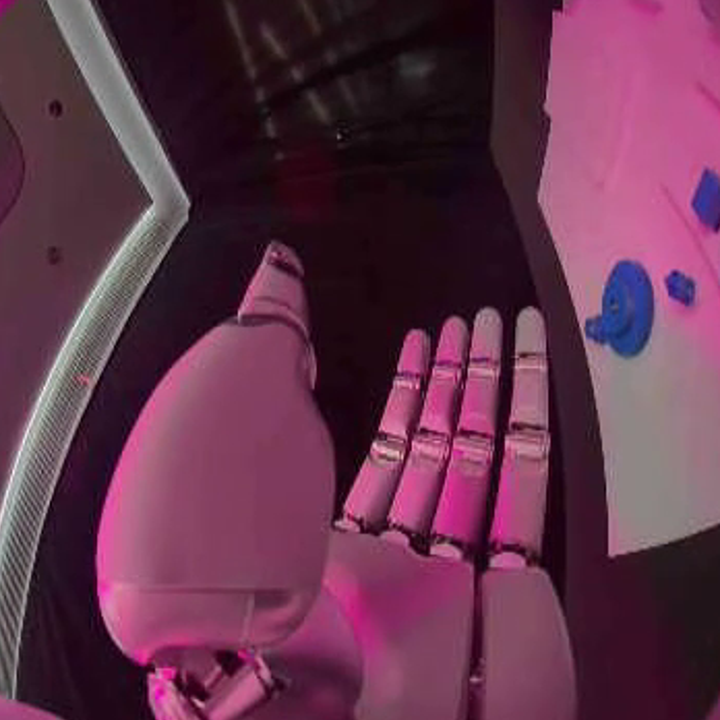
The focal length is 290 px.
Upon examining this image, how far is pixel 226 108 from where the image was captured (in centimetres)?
120.4

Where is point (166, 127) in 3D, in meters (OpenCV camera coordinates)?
(-1.277, -1.307, 1.378)

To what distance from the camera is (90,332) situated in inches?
44.36

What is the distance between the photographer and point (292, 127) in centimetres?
118.0

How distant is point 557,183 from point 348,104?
107.9 centimetres

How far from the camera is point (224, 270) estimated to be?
3.837ft

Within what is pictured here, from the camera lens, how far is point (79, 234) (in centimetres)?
104.2

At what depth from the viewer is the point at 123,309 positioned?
4.263ft

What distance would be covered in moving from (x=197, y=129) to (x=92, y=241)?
855 mm

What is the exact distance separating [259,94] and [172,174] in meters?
0.959

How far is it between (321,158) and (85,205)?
4.692ft

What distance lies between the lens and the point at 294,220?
1160 millimetres

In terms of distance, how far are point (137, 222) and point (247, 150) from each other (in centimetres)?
84.4

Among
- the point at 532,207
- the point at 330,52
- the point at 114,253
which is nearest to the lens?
the point at 532,207

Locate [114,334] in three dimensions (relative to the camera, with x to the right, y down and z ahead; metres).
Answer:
(-1.447, -0.136, 1.261)

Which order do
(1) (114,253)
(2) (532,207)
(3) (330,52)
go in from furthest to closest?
(1) (114,253) → (3) (330,52) → (2) (532,207)

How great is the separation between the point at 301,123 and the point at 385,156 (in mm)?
437

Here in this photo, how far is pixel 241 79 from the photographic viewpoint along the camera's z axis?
3.549 feet

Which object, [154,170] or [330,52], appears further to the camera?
[154,170]

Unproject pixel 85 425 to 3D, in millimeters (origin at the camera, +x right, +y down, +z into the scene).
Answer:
(-1505, 286, 1060)

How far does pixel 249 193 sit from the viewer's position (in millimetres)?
1448

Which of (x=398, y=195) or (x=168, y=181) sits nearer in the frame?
(x=398, y=195)
